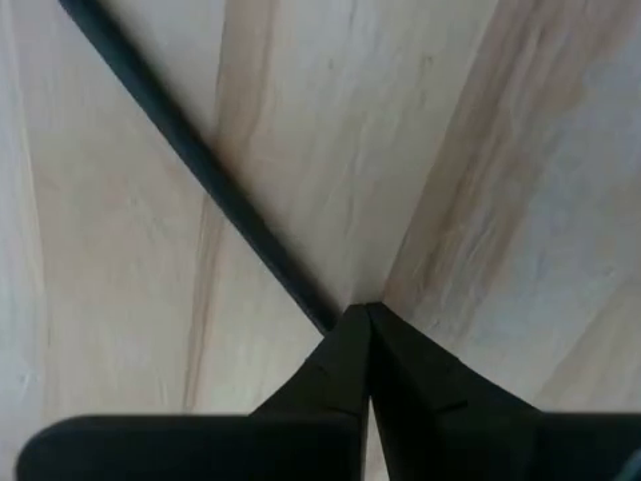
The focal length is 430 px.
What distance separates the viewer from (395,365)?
0.249ft

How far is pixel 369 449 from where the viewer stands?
0.462 feet

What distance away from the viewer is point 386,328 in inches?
3.51

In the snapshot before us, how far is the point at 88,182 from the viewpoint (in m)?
0.107

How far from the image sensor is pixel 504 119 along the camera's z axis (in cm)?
7.8

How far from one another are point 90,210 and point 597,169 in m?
0.116

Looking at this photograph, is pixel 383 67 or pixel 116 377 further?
pixel 116 377

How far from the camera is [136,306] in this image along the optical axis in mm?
128

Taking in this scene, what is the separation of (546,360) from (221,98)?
3.83 inches

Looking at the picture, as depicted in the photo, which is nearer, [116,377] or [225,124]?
[225,124]

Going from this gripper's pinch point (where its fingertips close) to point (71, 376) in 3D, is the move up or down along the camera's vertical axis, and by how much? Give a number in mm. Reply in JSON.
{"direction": "down", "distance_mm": 30}

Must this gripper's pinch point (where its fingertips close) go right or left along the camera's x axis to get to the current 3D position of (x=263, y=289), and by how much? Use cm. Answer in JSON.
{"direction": "left", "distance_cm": 2.5}

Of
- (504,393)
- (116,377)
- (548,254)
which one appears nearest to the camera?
(504,393)

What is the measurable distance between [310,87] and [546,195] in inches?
1.98

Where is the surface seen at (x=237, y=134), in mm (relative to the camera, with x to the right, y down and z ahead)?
(-18, -22, 91)

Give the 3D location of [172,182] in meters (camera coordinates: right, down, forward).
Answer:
(-0.034, -0.014, 0.101)

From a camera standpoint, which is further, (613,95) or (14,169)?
(14,169)

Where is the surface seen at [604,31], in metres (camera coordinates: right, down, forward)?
(0.045, -0.033, 0.068)

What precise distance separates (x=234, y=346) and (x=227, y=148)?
6.2 cm

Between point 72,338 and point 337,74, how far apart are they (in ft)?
0.412

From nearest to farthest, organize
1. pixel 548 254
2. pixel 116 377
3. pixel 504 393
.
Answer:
pixel 504 393 < pixel 548 254 < pixel 116 377

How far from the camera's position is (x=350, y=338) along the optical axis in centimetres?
8.3

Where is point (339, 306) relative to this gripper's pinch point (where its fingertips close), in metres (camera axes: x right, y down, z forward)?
(-0.005, -0.003, 0.002)

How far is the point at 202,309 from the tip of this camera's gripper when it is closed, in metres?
0.046

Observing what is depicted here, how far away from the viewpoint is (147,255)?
4.57 inches

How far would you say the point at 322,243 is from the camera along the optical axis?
10.2cm

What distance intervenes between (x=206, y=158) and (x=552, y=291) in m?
0.082
